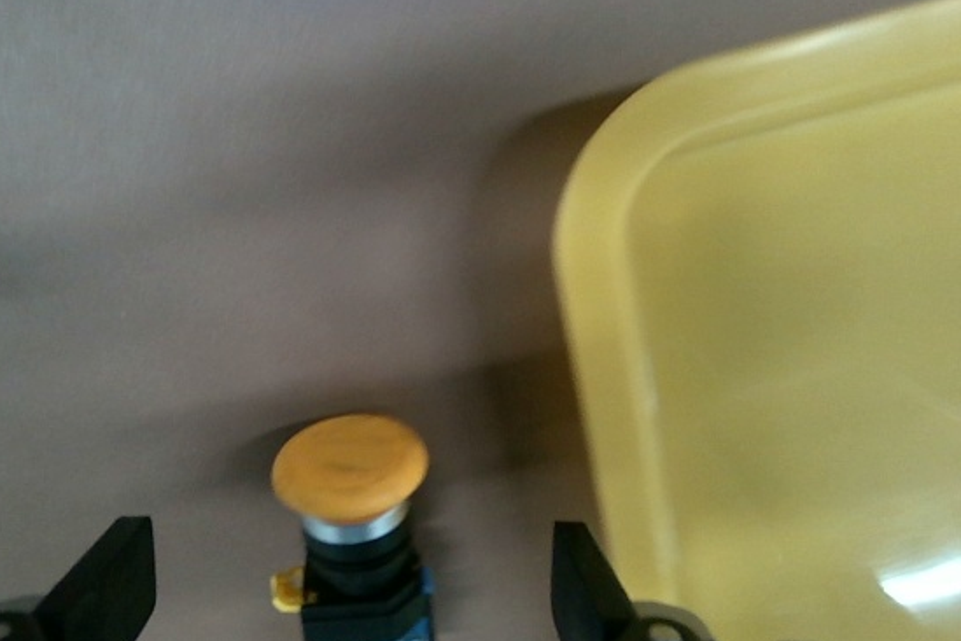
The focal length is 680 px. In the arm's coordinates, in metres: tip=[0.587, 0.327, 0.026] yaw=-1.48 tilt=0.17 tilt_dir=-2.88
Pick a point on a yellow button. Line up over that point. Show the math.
Yellow button: at (354, 543)
Spot straight below the gripper: (360, 531)
Error right in the picture ≈ -0.001 m
Error up in the picture ≈ -0.004 m
Picture right, in the arm's axes = (cos(yaw), sin(yaw)) = (cos(-1.48), sin(-1.48)) = (0.091, -0.996)
Picture up, in the arm's axes = (-sin(yaw), cos(yaw)) = (0.996, 0.091)
Move = error right × picture right + error up × picture up = -0.001 × (0.091, -0.996) + (-0.004) × (0.996, 0.091) = (-0.004, 0.001) m
Target = tip + move = (0.587, 0.327) + (-0.004, 0.001) = (0.583, 0.328) m
Distance to move = √((-0.004)² + 0.001²) = 0.004 m
Lined up already (within 0.02 m)? 0.004 < 0.02, so yes
